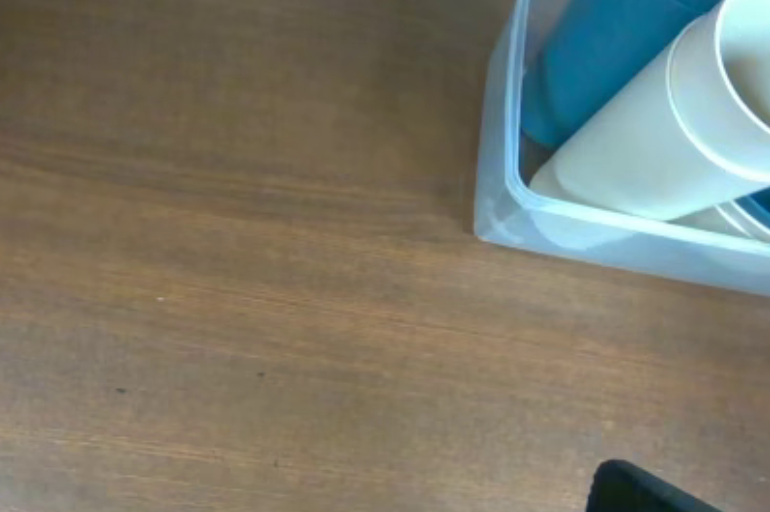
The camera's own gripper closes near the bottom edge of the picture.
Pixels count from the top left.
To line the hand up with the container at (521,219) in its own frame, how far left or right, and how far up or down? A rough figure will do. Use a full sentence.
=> It's 141 mm to the right and 67 mm down in the gripper's frame.
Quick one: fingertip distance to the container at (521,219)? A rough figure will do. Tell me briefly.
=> Around 332 mm to the container at (521,219).
